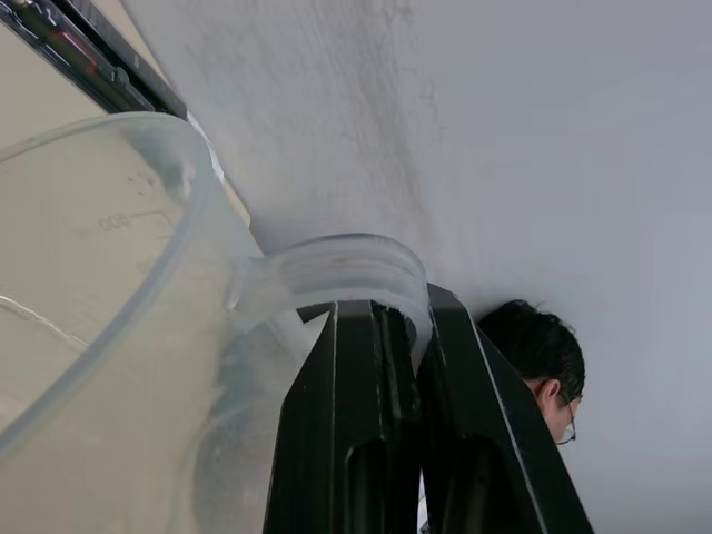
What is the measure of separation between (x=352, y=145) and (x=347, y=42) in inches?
5.73

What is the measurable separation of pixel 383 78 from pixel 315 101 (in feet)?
0.322

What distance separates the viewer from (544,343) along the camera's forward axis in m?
0.784

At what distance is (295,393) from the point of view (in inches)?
2.50

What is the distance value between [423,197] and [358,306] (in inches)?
24.66

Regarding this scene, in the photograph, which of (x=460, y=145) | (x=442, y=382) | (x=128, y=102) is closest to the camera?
(x=442, y=382)

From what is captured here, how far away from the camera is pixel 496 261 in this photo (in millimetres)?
743

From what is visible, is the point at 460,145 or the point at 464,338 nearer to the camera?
the point at 464,338

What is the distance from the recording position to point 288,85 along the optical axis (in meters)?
0.583

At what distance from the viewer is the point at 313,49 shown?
551 mm

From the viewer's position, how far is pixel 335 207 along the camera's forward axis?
2.400ft

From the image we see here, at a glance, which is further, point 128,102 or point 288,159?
point 288,159

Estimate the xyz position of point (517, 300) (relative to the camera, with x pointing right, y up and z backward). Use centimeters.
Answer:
(30.0, -6.4, -79.8)

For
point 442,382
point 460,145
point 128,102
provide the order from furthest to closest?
point 460,145
point 128,102
point 442,382

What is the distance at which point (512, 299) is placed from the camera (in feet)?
2.624

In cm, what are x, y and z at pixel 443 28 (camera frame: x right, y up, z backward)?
(10.2, 27.3, -49.4)

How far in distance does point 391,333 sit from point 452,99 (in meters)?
0.541

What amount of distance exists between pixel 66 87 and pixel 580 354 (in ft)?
2.859

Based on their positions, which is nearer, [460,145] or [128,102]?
[128,102]

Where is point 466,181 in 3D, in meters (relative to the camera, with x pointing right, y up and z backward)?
(0.164, 0.123, -0.636)

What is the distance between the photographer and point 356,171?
681 mm

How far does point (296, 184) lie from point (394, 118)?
0.188 meters

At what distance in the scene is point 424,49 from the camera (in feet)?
1.694
